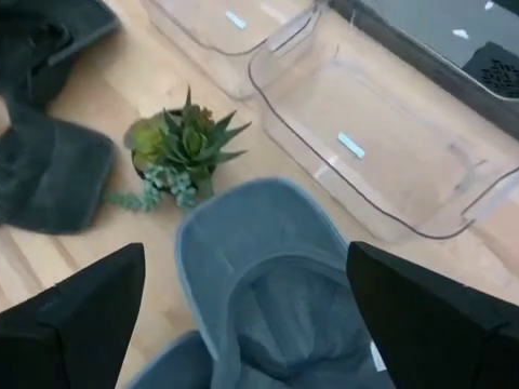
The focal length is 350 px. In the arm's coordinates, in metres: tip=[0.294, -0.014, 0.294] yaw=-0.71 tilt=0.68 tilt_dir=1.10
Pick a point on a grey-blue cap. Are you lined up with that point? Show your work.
Grey-blue cap: pixel (279, 275)
Where the gripper would land if lowered vertically: (267, 289)
Gap right in the picture ≈ 0.013 m
Gap up in the picture ≈ 0.014 m
Picture right, in the arm's axes = (cos(yaw), sin(yaw)) = (cos(-0.71), sin(-0.71)) = (0.758, -0.652)
Picture up, in the arm's axes = (-sin(yaw), cos(yaw)) = (0.652, 0.758)
Move = gap right × picture right + gap up × picture up = 0.013 × (0.758, -0.652) + 0.014 × (0.652, 0.758) = (0.019, 0.002) m
New position = tip + move = (0.294, -0.014) + (0.019, 0.002) = (0.313, -0.012) m
Distance to move = √(0.019² + 0.002²) = 0.019 m
Lined up (within 0.02 m)? 0.019 < 0.02, so yes
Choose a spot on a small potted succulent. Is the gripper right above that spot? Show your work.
Small potted succulent: pixel (180, 146)
Where the gripper would land if lowered vertically: (267, 289)
Gap right in the picture ≈ -0.081 m
Gap up in the picture ≈ 0.137 m
Picture right, in the arm's axes = (cos(yaw), sin(yaw)) = (cos(-0.71), sin(-0.71)) = (0.758, -0.652)
Picture up, in the arm's axes = (-sin(yaw), cos(yaw)) = (0.652, 0.758)
Move = gap right × picture right + gap up × picture up = -0.081 × (0.758, -0.652) + 0.137 × (0.652, 0.758) = (0.028, 0.157) m
New position = tip + move = (0.294, -0.014) + (0.028, 0.157) = (0.322, 0.143) m
Distance to move = √(0.028² + 0.157²) = 0.159 m
Lined up (within 0.02 m)? 0.159 ≥ 0.02, so no
